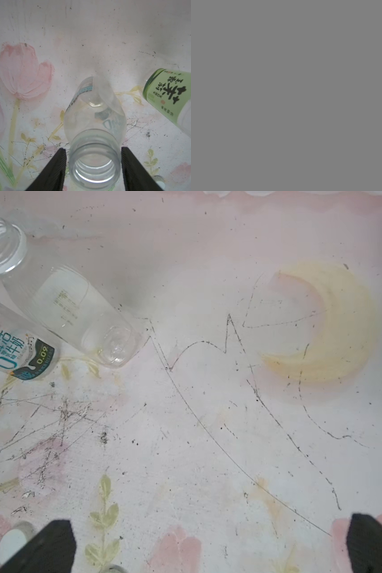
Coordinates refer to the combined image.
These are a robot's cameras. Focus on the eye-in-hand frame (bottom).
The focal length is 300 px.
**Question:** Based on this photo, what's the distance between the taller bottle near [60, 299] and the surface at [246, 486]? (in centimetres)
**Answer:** About 25.2 cm.

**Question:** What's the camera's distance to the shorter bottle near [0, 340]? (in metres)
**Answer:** About 0.344 m.

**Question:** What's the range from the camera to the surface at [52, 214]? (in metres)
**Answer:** It's about 0.523 m away.

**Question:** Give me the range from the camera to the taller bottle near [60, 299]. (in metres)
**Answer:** Looks like 0.276 m.

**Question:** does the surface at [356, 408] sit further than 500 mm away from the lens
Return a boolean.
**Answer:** False

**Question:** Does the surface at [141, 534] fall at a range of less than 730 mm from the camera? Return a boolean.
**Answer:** True

